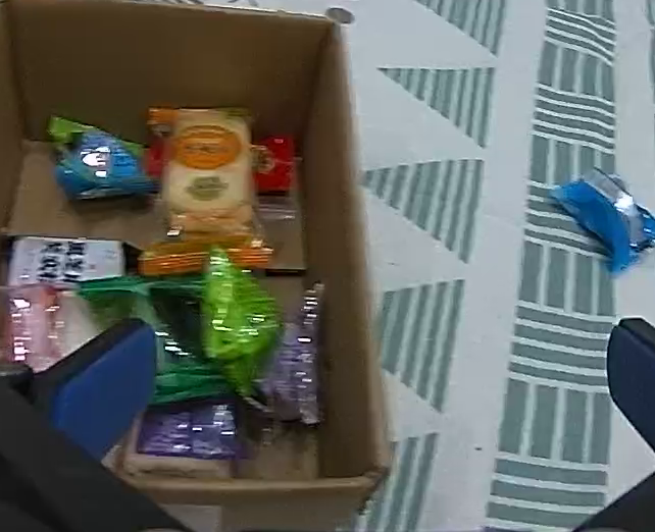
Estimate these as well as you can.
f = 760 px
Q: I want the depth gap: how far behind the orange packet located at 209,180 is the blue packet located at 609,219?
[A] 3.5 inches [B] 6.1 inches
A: [A] 3.5 inches
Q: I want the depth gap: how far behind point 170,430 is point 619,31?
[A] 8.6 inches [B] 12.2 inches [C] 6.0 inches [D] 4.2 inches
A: [A] 8.6 inches
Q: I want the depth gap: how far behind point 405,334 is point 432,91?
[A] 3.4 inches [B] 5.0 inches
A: [A] 3.4 inches
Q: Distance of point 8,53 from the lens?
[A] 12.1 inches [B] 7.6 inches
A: [A] 12.1 inches
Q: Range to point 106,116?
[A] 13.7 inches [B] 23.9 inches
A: [A] 13.7 inches
